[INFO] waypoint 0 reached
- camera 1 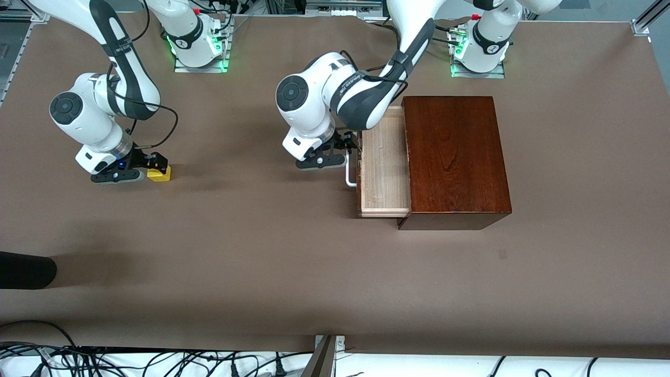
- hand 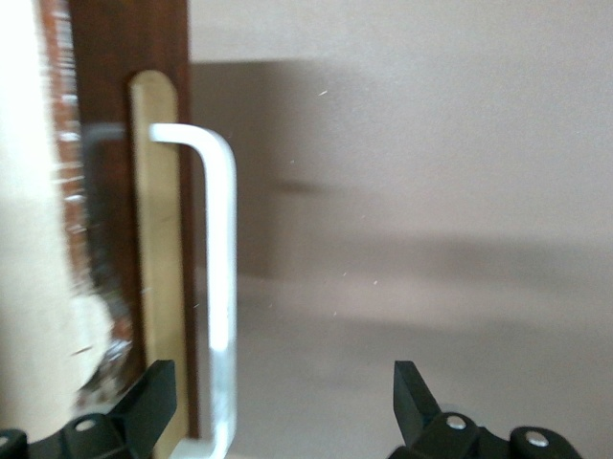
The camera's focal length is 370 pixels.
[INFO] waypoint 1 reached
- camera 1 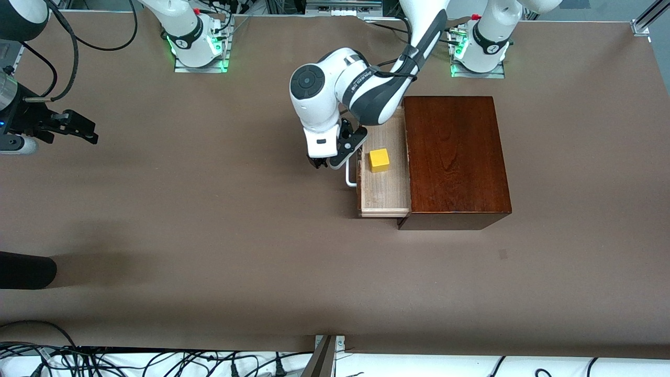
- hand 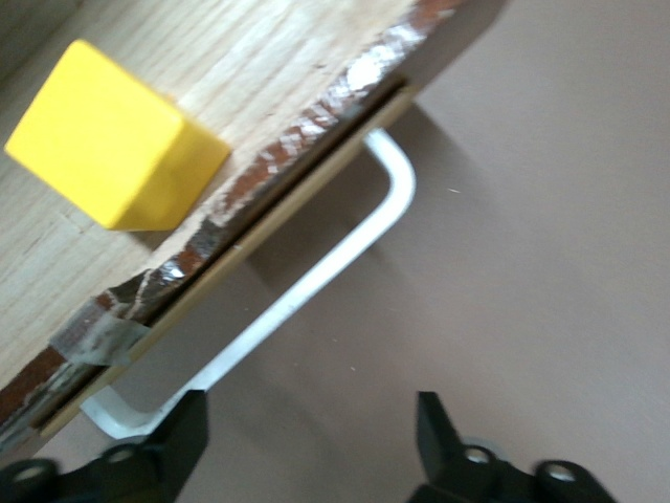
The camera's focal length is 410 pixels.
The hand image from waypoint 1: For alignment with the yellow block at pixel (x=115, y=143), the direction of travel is left.
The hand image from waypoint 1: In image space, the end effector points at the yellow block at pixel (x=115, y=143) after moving up.
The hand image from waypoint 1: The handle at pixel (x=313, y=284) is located 51 mm from the end effector's fingertips.
